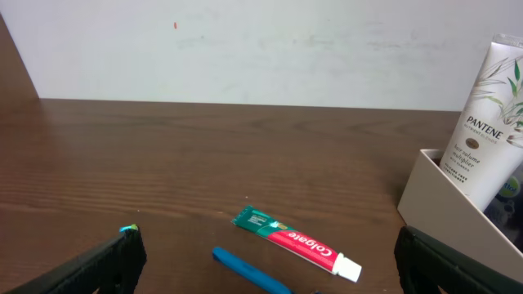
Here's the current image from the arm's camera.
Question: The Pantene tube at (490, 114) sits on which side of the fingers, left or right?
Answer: Right, I think.

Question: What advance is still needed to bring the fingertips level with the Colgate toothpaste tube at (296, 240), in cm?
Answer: I'd say 13.5 cm.

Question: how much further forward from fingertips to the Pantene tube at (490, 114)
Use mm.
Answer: Roughly 141 mm ahead of the tips.

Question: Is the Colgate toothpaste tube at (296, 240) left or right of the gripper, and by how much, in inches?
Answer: Something like 1.3 in to the right.

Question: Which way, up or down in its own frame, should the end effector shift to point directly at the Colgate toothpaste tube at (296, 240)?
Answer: You'd move down.

